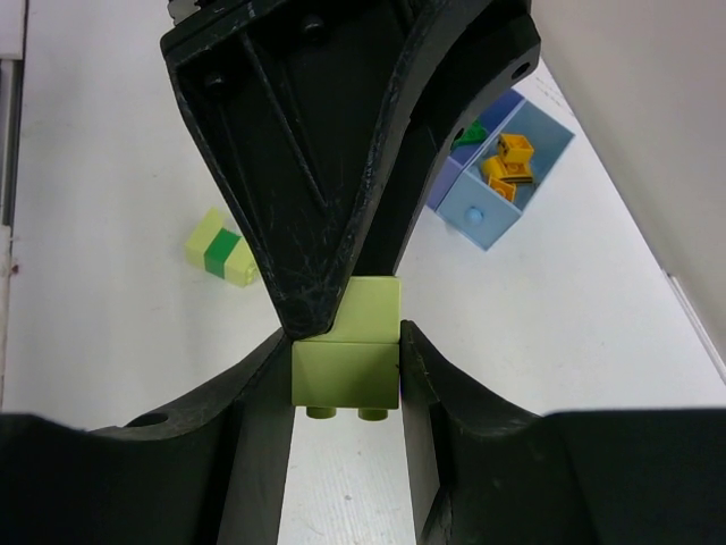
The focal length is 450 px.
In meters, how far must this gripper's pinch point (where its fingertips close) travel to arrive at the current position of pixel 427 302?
0.313

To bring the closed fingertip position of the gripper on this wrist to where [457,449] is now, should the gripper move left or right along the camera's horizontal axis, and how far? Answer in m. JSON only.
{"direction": "right", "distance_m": 0.017}

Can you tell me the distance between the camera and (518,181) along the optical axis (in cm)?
54.1

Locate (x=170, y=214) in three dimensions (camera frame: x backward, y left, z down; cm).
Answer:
(-42.7, 18.6, -5.9)

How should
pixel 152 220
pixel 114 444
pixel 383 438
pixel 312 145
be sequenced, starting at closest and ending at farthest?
1. pixel 114 444
2. pixel 312 145
3. pixel 383 438
4. pixel 152 220

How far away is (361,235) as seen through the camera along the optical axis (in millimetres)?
119

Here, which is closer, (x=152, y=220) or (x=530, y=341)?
(x=152, y=220)

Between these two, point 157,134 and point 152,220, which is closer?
point 152,220

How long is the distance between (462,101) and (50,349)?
0.362m

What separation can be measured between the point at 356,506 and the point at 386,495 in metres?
0.026

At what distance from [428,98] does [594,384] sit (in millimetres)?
414

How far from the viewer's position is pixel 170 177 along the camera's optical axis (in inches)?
17.50

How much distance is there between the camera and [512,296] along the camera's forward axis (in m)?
0.485

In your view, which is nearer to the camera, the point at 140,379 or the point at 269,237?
the point at 269,237

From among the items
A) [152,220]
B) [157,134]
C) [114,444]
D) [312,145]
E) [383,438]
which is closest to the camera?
[114,444]

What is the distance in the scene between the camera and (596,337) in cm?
48.9

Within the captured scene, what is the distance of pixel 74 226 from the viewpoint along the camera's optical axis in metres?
0.398

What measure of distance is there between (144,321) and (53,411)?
0.090 meters

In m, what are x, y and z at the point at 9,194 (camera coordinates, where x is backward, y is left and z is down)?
(-0.398, 0.319, -0.073)

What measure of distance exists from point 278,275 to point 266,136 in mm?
37

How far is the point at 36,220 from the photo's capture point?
1.286 feet

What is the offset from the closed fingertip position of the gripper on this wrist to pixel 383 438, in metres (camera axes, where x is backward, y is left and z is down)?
(-0.234, -0.021, 0.120)

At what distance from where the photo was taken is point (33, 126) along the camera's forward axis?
43.2cm

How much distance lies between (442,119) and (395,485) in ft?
1.023

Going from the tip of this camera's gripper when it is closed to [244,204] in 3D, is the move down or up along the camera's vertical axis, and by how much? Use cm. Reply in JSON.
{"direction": "up", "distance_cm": 3.8}

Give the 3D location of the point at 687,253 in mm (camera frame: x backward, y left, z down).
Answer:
(-568, -414, -28)

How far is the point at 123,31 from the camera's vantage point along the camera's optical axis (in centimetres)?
51.5
